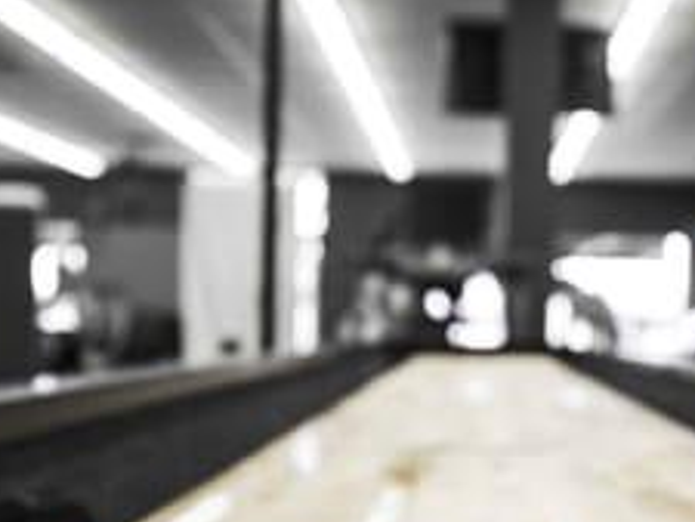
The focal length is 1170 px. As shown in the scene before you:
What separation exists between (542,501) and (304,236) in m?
7.59

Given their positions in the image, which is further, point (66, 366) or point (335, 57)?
point (335, 57)

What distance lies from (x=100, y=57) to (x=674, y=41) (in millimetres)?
5387

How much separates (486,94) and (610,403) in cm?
525

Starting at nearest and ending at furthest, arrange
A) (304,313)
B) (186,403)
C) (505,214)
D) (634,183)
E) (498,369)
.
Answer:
(186,403)
(498,369)
(505,214)
(304,313)
(634,183)

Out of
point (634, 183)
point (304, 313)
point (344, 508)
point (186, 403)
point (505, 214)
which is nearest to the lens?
point (344, 508)

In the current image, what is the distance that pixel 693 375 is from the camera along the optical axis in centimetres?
344

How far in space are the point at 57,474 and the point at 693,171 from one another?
54.8ft

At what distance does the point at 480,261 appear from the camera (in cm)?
823

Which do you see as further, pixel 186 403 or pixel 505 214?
pixel 505 214

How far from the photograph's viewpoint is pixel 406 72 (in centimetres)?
1214

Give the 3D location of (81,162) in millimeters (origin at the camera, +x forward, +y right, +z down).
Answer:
(19071, -3975, -1454)

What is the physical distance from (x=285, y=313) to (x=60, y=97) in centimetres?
746

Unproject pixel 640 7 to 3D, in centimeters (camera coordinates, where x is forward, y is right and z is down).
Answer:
(933, 233, -201)

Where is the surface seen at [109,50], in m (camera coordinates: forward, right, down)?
(11.62, -2.15, -1.91)

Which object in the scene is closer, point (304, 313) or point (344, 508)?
point (344, 508)

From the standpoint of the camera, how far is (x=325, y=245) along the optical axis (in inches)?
314

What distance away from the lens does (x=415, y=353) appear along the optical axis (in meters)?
7.30

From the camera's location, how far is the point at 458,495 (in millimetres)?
2129

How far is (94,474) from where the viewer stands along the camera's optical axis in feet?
6.12

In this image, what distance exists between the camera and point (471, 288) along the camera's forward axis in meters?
10.8

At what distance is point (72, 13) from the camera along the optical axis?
409 inches

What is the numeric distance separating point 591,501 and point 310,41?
30.5 ft
